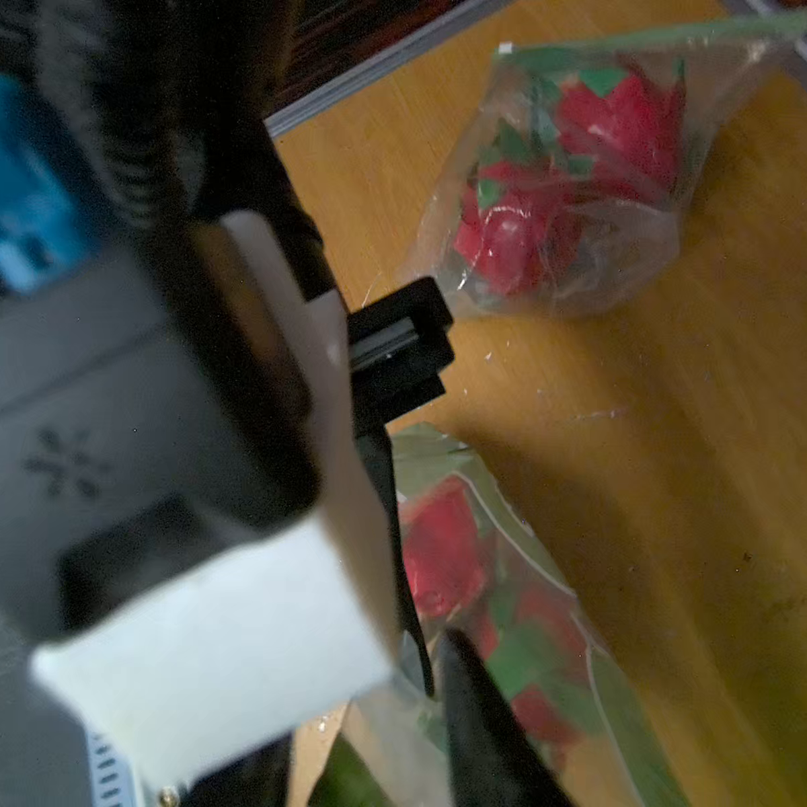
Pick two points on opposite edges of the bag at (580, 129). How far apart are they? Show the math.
Real size ≈ 18.7 cm
Edge pixels: (491, 77), (692, 194)
Size in pixels = √((692 - 491)² + (194 - 77)²) = 233 px
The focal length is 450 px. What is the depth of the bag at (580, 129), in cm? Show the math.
Depth = focal length · real size / size in pixels = 450 · 18.7 / 233 = 36.1 cm
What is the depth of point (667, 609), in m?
0.337
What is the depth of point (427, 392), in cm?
13.8
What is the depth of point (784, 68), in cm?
42.2
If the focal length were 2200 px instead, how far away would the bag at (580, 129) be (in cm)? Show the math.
Depth = focal length · real size / size in pixels = 2200 · 18.7 / 233 = 176.6 cm
